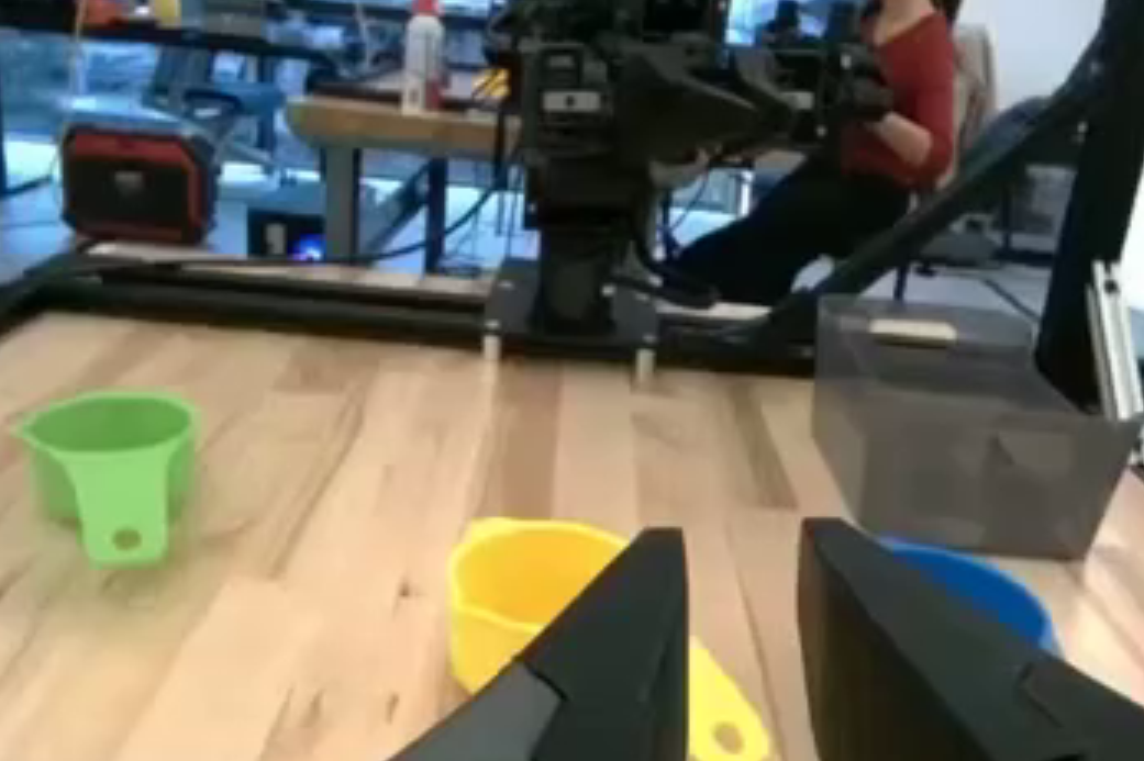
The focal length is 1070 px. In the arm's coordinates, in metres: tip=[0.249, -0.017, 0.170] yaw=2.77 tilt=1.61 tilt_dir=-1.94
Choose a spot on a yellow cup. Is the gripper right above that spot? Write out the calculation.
Yellow cup: pixel (522, 564)
Where the gripper would land: below the picture
Offset right in the picture: about -0.040 m
Offset up in the picture: about 0.272 m
Picture right, in the arm's axes = (cos(yaw), sin(yaw)) = (cos(2.77), sin(2.77)) = (-0.932, 0.363)
Picture up, in the arm's axes = (-sin(yaw), cos(yaw)) = (-0.363, -0.932)
Move = offset right * picture right + offset up * picture up = -0.040 * (-0.932, 0.363) + 0.272 * (-0.363, -0.932) = (-0.061, -0.268) m
Goal = tip + move = (0.249, -0.017) + (-0.061, -0.268) = (0.188, -0.285) m
Distance to move = sqrt((-0.061)^2 + (-0.268)^2) = 0.275 m
Lined up (within 0.02 m)? 0.275 >= 0.02, so no
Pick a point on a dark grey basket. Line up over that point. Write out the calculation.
Dark grey basket: pixel (977, 469)
Where the gripper would land: below the picture
Offset right in the picture: about 0.170 m
Offset up in the picture: about 0.388 m
Picture right, in the arm's axes = (cos(yaw), sin(yaw)) = (cos(2.77), sin(2.77)) = (-0.932, 0.363)
Picture up, in the arm's axes = (-sin(yaw), cos(yaw)) = (-0.363, -0.932)
Move = offset right * picture right + offset up * picture up = 0.170 * (-0.932, 0.363) + 0.388 * (-0.363, -0.932) = (-0.299, -0.300) m
Goal = tip + move = (0.249, -0.017) + (-0.299, -0.300) = (-0.050, -0.317) m
Distance to move = sqrt((-0.299)^2 + (-0.300)^2) = 0.424 m
Lined up already (within 0.02 m)? 0.424 >= 0.02, so no
